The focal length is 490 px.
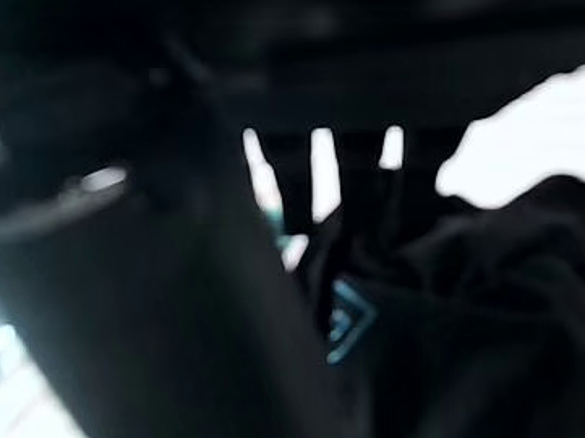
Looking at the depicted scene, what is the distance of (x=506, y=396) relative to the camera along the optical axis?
195 mm

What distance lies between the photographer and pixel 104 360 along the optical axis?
0.199 ft

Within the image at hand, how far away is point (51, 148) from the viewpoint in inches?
2.25

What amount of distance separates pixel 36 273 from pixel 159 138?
0.064 feet

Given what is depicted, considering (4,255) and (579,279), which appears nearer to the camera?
(4,255)

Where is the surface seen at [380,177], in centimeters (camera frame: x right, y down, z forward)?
(3.1, -1.5, 17.3)

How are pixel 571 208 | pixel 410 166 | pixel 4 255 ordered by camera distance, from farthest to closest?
1. pixel 571 208
2. pixel 410 166
3. pixel 4 255

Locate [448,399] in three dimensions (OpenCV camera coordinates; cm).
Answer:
(6.6, 7.7, 19.9)

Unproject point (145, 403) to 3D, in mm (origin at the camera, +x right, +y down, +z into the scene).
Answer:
(-18, 23, 63)

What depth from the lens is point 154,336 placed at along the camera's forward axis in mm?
61

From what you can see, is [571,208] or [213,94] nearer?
[213,94]

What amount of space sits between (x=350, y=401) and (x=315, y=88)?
0.174 meters

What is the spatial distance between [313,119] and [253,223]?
1.9 centimetres

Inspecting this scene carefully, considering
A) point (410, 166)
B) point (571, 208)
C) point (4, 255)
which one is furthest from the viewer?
point (571, 208)

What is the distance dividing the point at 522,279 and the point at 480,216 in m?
0.042

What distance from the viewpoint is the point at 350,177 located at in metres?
0.161

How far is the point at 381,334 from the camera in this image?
0.220 meters

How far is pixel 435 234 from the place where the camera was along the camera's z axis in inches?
9.40

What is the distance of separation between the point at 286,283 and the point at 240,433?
0.070 feet

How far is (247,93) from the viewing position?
64 millimetres

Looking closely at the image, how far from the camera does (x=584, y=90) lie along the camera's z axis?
0.546 m

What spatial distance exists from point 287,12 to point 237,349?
0.041 metres

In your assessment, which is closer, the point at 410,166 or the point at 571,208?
the point at 410,166
